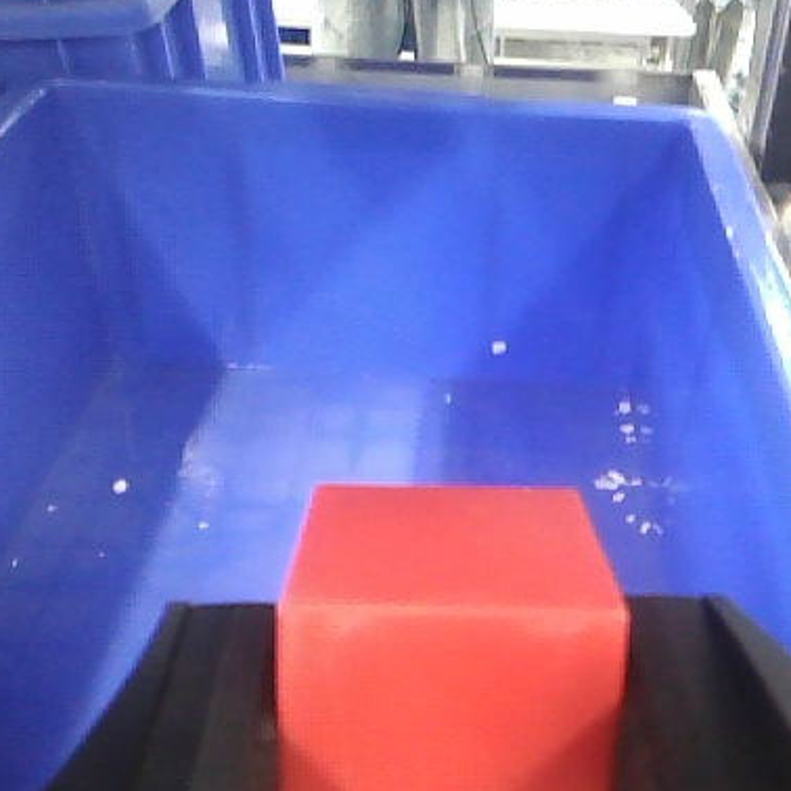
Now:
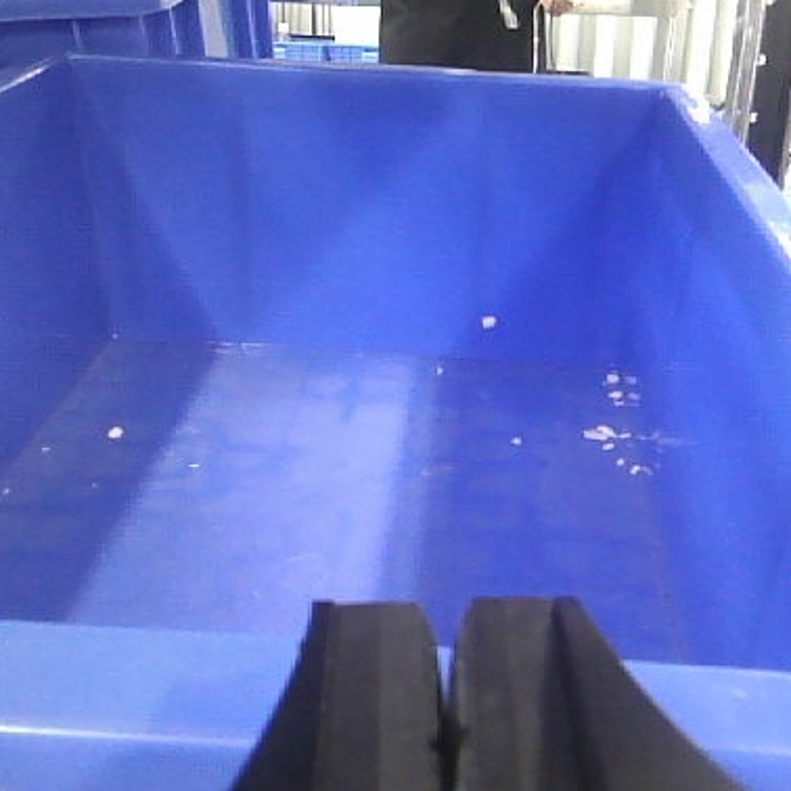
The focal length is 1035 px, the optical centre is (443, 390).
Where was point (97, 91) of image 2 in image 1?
[86, 119]
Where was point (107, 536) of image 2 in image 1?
[117, 619]
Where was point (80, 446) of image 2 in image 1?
[86, 504]
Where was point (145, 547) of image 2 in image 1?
hidden
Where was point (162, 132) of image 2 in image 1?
[157, 161]
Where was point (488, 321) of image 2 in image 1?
[498, 347]
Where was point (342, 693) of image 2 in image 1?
on the gripper
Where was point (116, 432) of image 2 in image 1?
[121, 485]
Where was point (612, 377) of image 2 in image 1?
[624, 406]
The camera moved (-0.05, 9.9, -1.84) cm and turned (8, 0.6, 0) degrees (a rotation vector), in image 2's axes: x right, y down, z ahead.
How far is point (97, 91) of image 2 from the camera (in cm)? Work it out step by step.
Match in image 1: (86, 119)
Lens distortion: small
Corrected for the turn = (86, 119) rotated by (-8, -0.6, 0) degrees = (83, 268)
Shift in y = 268 − 91 = 177 px
Pixels from centre = 268 − 390 = -122 px
Depth = (focal length × move down − pixels from centre × move ahead) / shift = (1035 × 9.9 − (-122) × (-1.84)) / 177 = (10246.5 − 224.48) / 177 = 10022.02 / 177 = 56.6 cm
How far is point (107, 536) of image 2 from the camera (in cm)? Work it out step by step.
Match in image 1: (117, 619)
Lens distortion: small
Corrected for the turn = (117, 619) rotated by (-8, -0.6, 0) degrees = (91, 778)
Shift in y = 778 − 536 = 242 px
Pixels from centre = 778 − 390 = 388 px
Depth = (focal length × move down − pixels from centre × move ahead) / shift = (1035 × 9.9 − 388 × (-1.84)) / 242 = (10246.5 − (-713.92)) / 242 = 10960.42 / 242 = 45.3 cm
